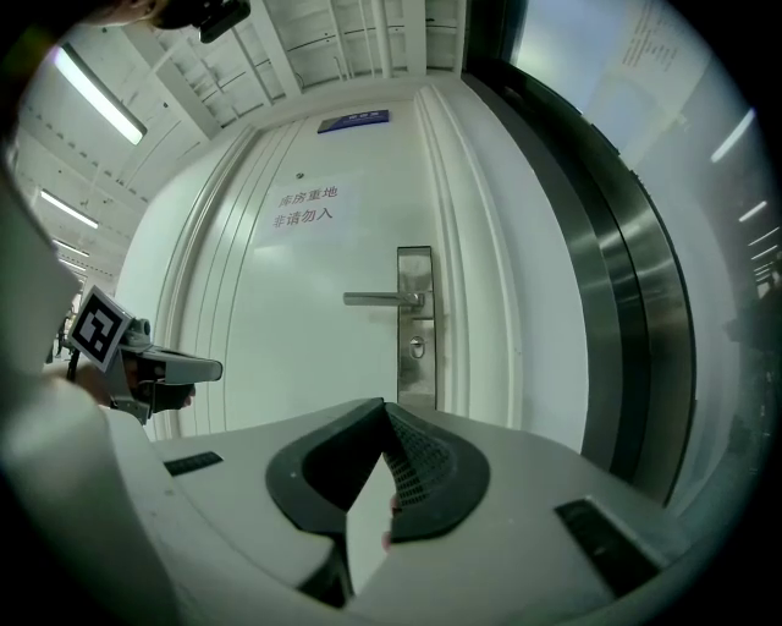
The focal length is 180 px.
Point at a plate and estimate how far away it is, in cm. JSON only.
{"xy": [414, 323], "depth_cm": 33.5}
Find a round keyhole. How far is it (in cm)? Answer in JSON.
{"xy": [417, 349], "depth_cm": 32.4}
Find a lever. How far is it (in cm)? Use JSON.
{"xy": [381, 298], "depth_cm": 28.8}
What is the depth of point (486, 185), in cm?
33.7
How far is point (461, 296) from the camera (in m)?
0.310
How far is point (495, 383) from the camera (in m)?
0.258
